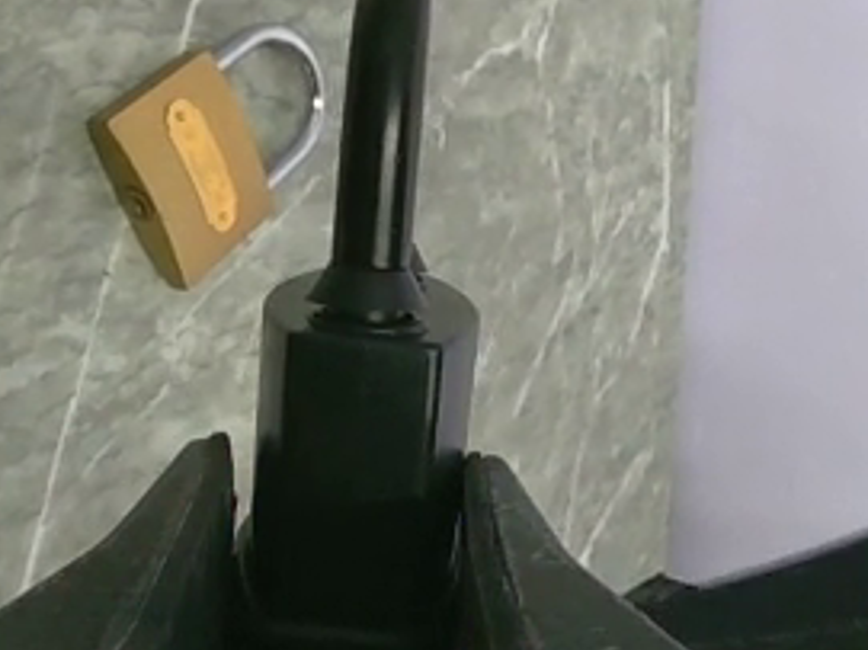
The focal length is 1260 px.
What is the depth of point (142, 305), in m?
0.435
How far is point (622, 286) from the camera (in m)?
0.717
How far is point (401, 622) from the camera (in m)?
0.128
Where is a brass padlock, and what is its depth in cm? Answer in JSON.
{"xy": [177, 152], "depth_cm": 41.6}
